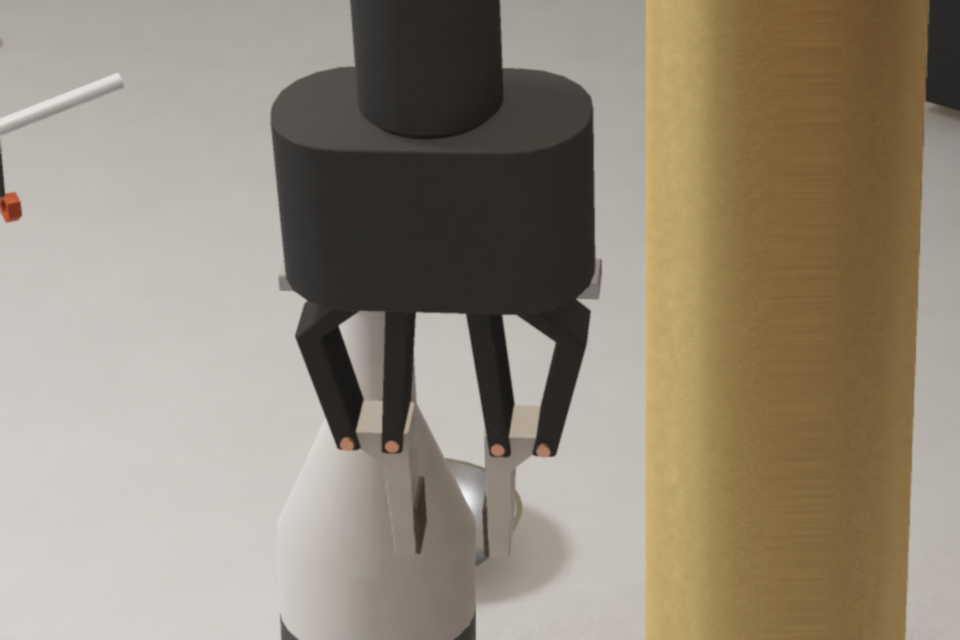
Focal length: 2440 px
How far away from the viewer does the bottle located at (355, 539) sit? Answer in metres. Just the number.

0.90

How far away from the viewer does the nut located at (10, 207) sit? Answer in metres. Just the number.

0.89

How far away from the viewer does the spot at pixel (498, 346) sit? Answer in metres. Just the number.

0.78

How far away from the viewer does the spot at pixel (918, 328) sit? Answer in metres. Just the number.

1.52

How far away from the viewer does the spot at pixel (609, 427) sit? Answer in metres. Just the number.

1.40

